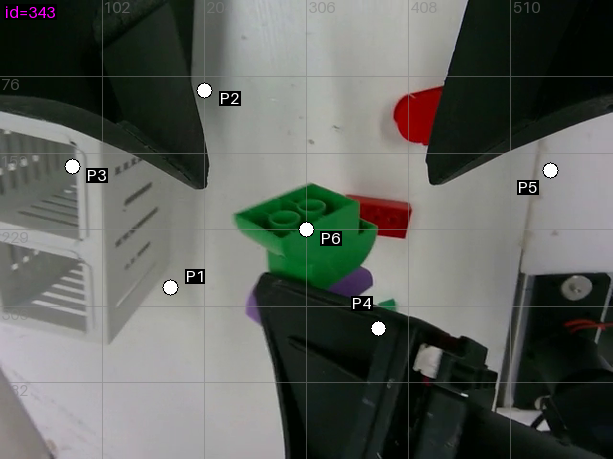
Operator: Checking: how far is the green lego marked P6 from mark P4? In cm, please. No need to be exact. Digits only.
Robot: 5
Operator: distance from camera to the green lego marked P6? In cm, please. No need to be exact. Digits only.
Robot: 16
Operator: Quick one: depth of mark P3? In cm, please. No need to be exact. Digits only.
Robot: 37
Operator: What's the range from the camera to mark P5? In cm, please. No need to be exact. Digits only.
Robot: 35
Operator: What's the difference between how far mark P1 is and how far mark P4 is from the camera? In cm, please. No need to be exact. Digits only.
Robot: 31
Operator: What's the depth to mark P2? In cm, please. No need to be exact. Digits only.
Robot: 35
